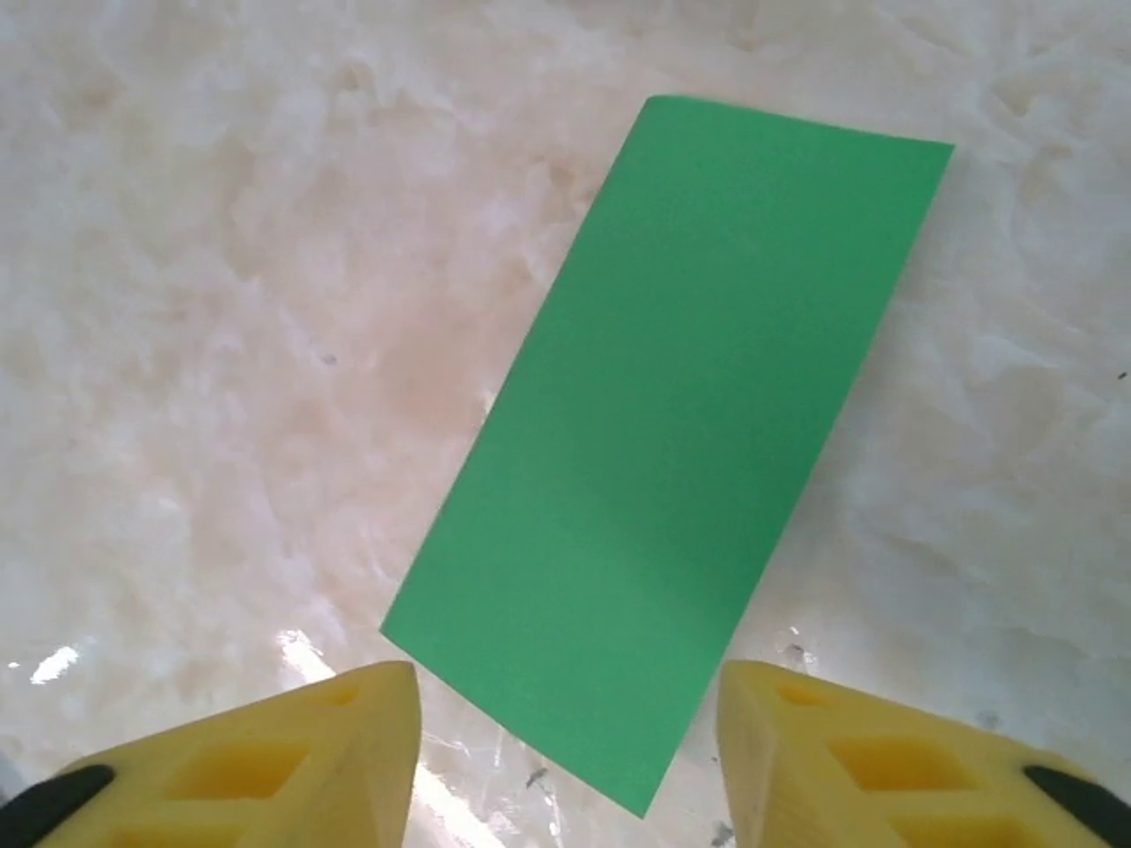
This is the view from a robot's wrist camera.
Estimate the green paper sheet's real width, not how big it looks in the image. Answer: 0.098 metres.
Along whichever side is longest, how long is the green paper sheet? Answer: 0.213 metres.
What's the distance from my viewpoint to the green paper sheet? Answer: 0.211 metres.
